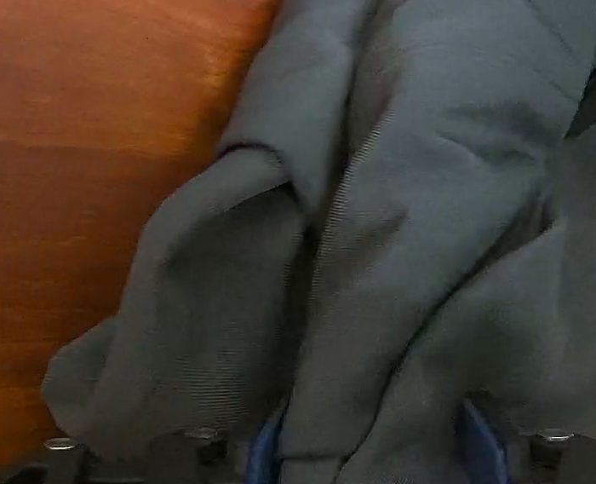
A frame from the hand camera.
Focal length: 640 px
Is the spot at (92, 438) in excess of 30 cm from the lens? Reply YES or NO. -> NO
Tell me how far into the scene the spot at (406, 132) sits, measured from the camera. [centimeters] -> around 15.9 cm
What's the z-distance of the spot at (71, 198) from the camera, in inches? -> around 7.2 in
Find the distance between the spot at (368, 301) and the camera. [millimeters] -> around 137 mm
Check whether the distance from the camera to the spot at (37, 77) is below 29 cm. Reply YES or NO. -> YES
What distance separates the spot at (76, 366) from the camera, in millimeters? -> around 156 mm
